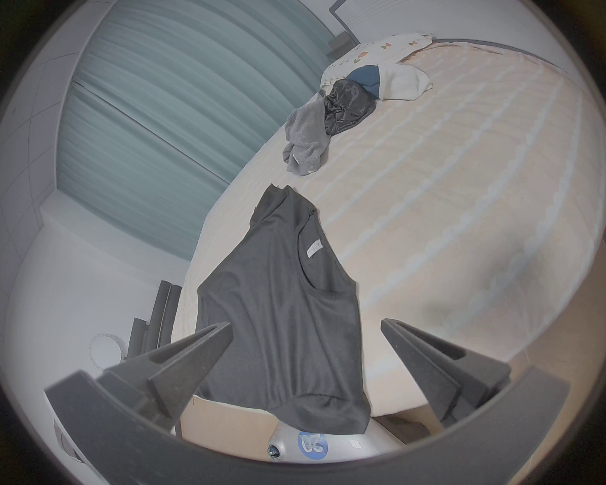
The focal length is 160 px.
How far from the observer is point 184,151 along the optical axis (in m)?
1.228

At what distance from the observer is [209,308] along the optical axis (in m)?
0.477

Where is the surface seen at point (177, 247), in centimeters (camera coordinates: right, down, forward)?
(-189.5, 7.0, 210.3)

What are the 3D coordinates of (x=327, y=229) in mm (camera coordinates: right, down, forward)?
(44, -24, 285)

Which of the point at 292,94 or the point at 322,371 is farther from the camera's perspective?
the point at 292,94

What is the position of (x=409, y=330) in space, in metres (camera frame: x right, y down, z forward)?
(0.056, 0.046, 0.070)

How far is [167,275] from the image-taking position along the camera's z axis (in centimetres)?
202.1

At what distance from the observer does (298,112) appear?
0.377 meters

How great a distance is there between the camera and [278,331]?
0.833 feet

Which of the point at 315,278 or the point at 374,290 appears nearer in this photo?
the point at 374,290

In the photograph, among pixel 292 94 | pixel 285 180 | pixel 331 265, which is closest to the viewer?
pixel 331 265

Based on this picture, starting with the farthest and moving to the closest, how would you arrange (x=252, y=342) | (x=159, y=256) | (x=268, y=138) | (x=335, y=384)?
(x=159, y=256) → (x=268, y=138) → (x=252, y=342) → (x=335, y=384)

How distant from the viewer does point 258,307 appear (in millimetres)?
315

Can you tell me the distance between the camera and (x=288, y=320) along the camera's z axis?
0.250 m

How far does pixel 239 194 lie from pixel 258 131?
2.780ft

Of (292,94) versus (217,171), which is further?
(217,171)

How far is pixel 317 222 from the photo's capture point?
1.005 feet

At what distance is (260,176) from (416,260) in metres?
0.729

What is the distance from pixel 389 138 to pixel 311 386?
44.2 centimetres

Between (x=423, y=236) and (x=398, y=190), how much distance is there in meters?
0.086

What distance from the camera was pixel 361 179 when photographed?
0.280 m

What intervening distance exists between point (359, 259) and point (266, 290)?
0.197 metres

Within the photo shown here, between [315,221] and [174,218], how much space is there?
7.268ft
